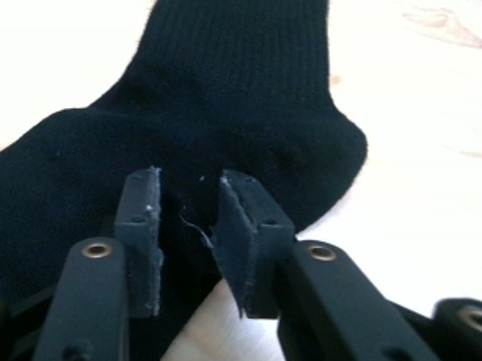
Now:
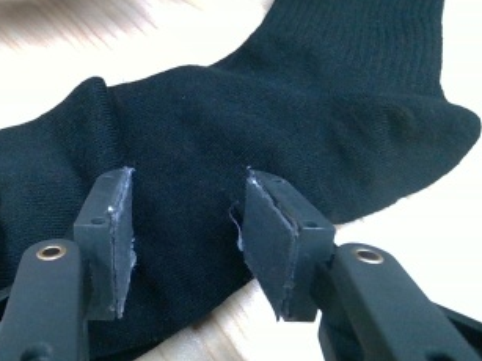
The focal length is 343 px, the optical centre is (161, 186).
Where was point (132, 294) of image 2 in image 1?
on the gripper
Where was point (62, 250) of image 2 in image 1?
on the gripper
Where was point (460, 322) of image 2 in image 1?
on the gripper
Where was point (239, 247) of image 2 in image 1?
on the gripper
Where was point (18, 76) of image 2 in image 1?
out of view
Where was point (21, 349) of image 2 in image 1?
on the gripper
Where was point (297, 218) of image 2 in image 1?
on the gripper
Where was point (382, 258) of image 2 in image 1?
on the gripper
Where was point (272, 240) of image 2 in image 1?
on the gripper
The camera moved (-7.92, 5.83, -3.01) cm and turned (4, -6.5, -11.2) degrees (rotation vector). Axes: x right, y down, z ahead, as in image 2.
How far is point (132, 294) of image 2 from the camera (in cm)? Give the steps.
Match in image 1: it moves with the camera, so can't triangulate
Depth by eye ~ 9.2 cm
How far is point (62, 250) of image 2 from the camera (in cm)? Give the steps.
Match in image 1: it moves with the camera, so can't triangulate
Depth by eye ~ 6.9 cm
